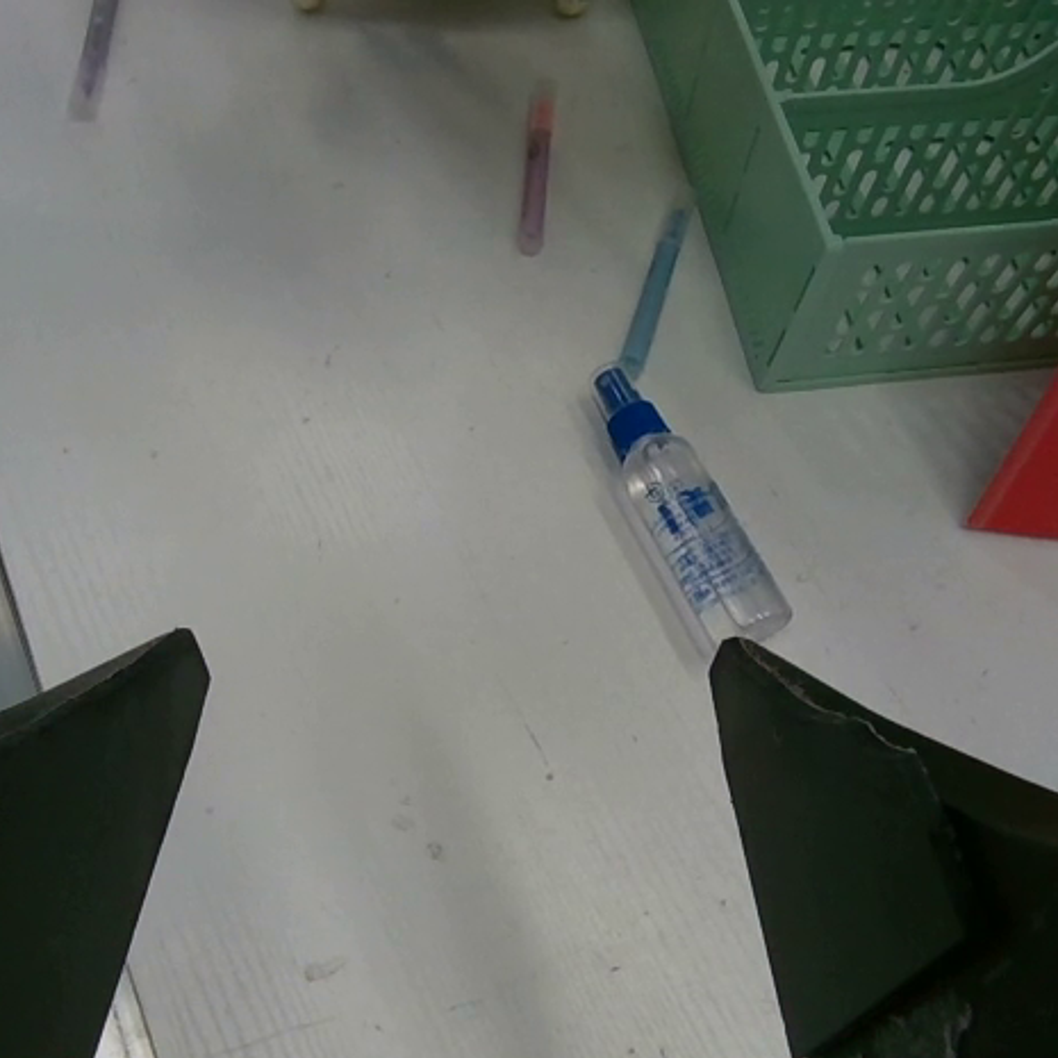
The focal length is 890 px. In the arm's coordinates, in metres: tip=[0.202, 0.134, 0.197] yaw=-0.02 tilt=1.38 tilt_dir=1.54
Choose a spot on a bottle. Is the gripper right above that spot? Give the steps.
Bottle: at (717, 581)
Spot straight below the gripper: (450, 856)
Error right in the picture: about 0.097 m
Error up in the picture: about 0.096 m
Picture right, in the arm's axes = (cos(yaw), sin(yaw)) = (cos(-0.02), sin(-0.02)) = (1.000, -0.020)
Picture up, in the arm's axes = (-sin(yaw), cos(yaw)) = (0.020, 1.000)
Move = error right * picture right + error up * picture up = 0.097 * (1.000, -0.020) + 0.096 * (0.020, 1.000) = (0.099, 0.094) m
Target = tip + move = (0.202, 0.134) + (0.099, 0.094) = (0.301, 0.228) m
Distance to move = sqrt(0.099^2 + 0.094^2) = 0.137 m
Lined up (within 0.02 m)? 0.137 >= 0.02, so no
